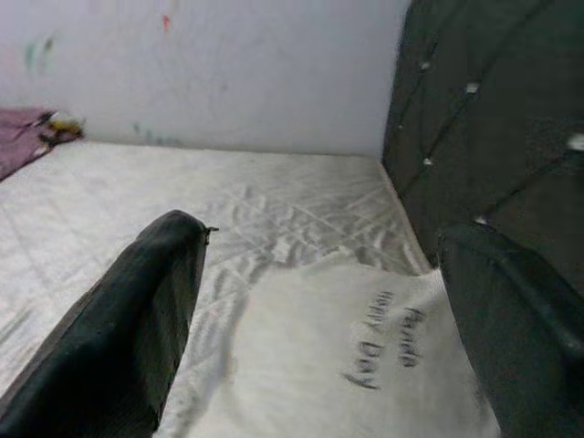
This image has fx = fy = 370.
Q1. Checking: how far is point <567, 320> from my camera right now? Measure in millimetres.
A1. Somewhere near 61 mm.

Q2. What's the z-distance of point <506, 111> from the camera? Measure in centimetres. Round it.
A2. Maybe 53 cm.

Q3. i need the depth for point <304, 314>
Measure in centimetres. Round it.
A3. Looks like 45 cm.

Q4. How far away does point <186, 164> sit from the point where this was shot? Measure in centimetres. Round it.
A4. It's 117 cm away.

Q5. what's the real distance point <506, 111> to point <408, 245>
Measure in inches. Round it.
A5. Roughly 15 in.

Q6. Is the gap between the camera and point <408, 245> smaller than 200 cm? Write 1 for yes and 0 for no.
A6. 1

